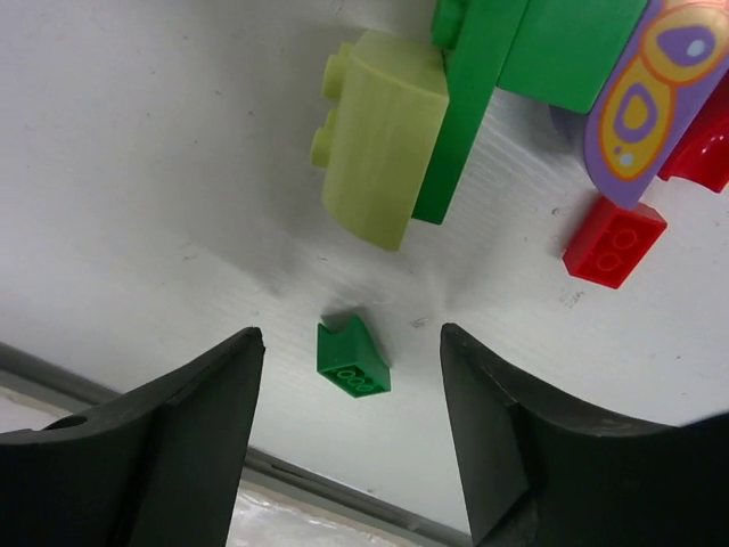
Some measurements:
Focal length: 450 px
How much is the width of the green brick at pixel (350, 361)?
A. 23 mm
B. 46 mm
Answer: A
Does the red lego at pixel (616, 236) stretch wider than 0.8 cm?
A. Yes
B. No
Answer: A
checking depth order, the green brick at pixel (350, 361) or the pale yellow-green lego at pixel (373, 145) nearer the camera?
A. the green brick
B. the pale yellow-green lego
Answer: B
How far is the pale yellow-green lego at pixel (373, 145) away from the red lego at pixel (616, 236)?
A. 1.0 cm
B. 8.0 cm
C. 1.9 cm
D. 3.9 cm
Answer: B
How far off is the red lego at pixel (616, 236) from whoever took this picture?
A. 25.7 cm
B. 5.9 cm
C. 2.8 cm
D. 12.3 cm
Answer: D
